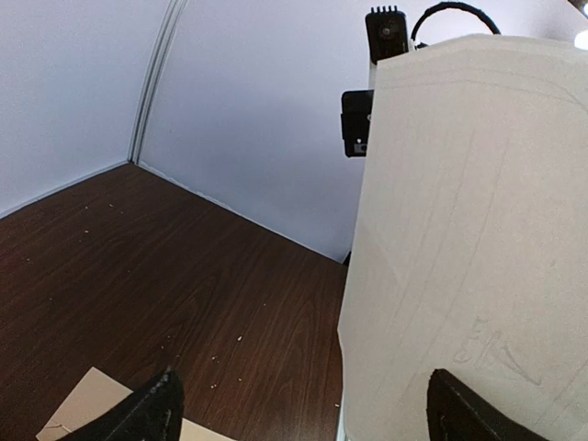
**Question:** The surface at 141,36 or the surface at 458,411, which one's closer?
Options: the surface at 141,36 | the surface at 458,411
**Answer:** the surface at 458,411

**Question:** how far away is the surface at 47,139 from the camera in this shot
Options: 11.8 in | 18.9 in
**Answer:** 18.9 in

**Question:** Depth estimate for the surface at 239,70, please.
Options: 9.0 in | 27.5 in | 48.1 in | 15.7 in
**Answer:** 27.5 in

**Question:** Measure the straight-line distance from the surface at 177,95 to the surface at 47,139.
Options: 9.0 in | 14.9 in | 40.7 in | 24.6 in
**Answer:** 14.9 in

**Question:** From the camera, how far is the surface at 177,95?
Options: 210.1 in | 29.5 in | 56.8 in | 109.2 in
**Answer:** 29.5 in

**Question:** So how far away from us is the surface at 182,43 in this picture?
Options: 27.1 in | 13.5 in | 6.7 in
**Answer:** 27.1 in

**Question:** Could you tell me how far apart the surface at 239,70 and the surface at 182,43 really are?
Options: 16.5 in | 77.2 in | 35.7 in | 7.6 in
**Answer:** 7.6 in

